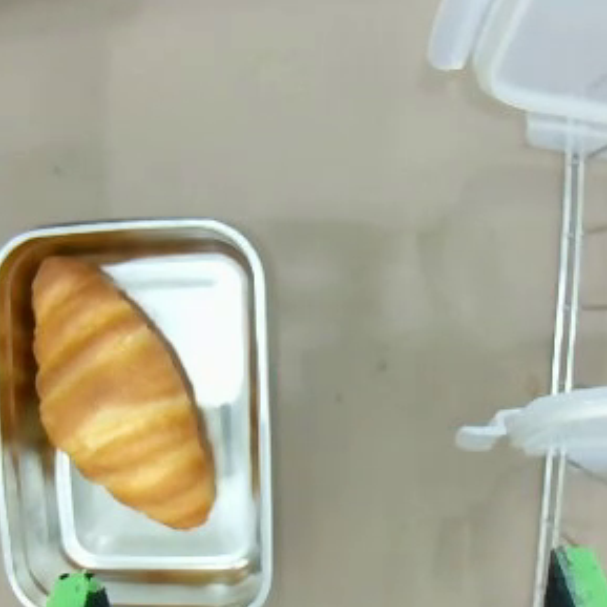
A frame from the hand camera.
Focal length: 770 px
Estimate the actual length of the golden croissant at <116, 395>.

131 mm

